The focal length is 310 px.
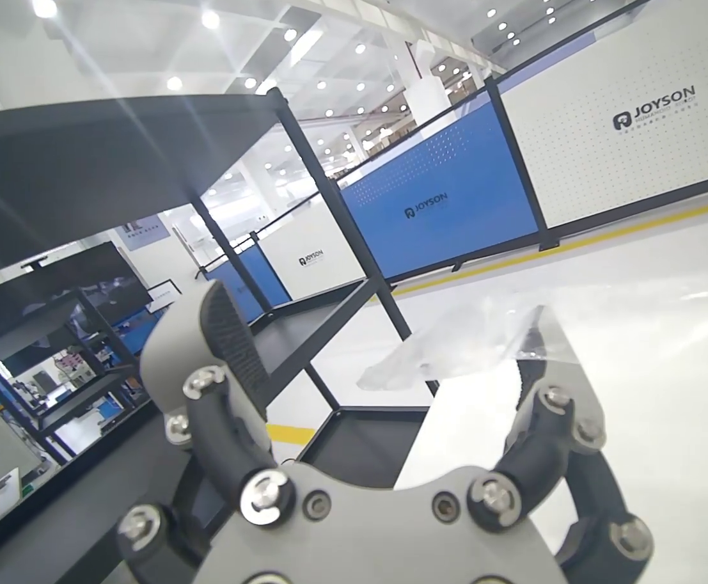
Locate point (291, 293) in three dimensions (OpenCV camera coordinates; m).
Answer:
(-0.669, 0.019, 3.412)

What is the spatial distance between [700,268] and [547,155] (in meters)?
1.091

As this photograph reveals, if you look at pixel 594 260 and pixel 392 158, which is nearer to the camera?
pixel 594 260

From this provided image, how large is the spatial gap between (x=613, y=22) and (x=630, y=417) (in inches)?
92.01

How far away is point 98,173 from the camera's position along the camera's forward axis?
1.254 ft

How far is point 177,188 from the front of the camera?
563 millimetres

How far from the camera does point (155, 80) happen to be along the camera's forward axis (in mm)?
4227

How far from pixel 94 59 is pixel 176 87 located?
112.5 centimetres

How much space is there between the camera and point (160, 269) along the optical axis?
3.214 m

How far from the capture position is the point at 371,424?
2.506 feet

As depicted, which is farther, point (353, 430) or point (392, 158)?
point (392, 158)

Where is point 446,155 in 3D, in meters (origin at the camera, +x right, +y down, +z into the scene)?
(0.661, -0.988, 2.138)

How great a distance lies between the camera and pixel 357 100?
608.3 cm

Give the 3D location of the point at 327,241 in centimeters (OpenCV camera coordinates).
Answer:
(-24.1, -47.0, 286.4)

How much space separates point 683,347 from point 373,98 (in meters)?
6.927

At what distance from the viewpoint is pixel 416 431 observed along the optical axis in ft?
2.151

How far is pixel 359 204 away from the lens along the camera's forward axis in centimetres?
266.3

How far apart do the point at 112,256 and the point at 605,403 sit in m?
3.238

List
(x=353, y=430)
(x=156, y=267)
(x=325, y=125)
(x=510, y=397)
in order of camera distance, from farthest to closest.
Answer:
(x=325, y=125)
(x=156, y=267)
(x=353, y=430)
(x=510, y=397)

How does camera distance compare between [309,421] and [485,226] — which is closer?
[309,421]

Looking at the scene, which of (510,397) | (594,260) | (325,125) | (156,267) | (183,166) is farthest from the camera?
(325,125)

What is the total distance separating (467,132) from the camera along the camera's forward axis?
1.996m

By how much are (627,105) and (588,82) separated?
0.253 metres
